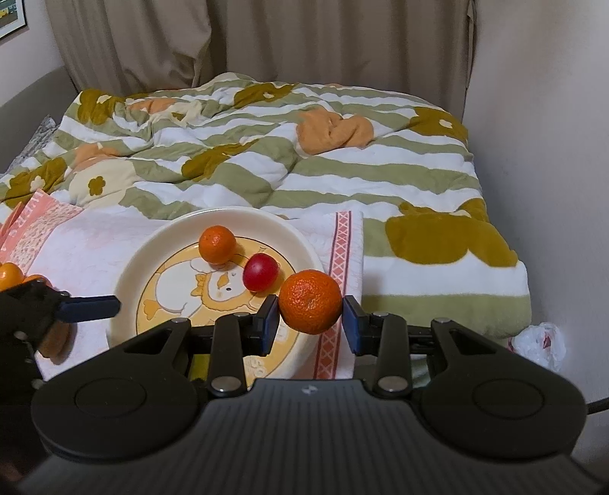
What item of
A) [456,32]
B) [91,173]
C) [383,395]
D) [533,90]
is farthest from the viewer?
[456,32]

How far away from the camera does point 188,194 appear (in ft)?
1.93

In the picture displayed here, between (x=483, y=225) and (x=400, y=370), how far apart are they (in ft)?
1.40

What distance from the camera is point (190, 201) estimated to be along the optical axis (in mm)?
565

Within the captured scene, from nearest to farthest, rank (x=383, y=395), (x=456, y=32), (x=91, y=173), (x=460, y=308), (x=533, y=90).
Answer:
(x=383, y=395), (x=460, y=308), (x=533, y=90), (x=91, y=173), (x=456, y=32)

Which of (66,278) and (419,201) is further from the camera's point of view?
(419,201)

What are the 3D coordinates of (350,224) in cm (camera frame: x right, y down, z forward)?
(4.6, -1.1, 30.9)

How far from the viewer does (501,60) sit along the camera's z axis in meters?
0.62

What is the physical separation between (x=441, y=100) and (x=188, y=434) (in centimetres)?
141.8

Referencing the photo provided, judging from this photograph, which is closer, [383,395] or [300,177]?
[383,395]

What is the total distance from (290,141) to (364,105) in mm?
394

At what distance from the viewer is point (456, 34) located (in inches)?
32.06

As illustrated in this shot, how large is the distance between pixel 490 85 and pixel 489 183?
0.35 meters

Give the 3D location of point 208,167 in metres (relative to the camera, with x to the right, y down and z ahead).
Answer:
(-0.251, -0.168, 0.672)

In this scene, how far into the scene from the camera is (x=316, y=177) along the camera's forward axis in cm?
67.4

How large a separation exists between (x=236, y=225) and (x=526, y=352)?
59.3 cm

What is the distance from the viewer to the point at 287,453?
0.04m

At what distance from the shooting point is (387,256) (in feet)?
1.38

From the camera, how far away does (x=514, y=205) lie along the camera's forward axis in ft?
2.15

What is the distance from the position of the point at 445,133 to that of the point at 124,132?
3.606 feet

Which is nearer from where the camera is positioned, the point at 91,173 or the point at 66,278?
the point at 66,278

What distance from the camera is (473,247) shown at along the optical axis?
1.210 feet

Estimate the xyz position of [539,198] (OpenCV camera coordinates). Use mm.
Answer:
(572, -89, 529)
